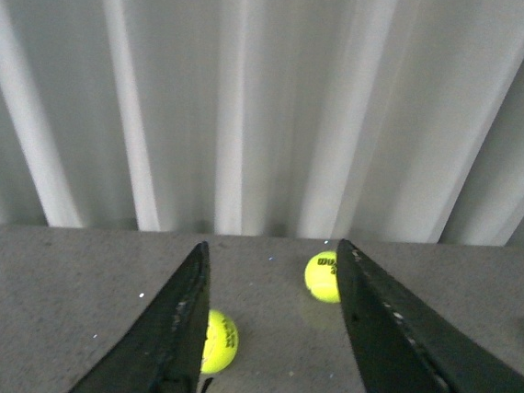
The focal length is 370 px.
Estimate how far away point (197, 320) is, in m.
0.084
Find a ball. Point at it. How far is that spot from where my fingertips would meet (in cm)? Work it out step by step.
Where the fingertips would meet: at (266, 255), depth ≈ 10.2 cm
Ball: at (221, 346), depth ≈ 39.4 cm
Ahead = object depth − fingertip depth = 39.4 − 10.2 = 29.2 cm
Right of the fingertips ≈ -2.3 cm
Down from the fingertips ≈ 16.1 cm
Straight-line distance = √(ahead² + right² + down²) = √(29.2² + (-2.3)² + 16.1²) = 33.4 cm
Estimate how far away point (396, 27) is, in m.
0.430
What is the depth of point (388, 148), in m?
0.536
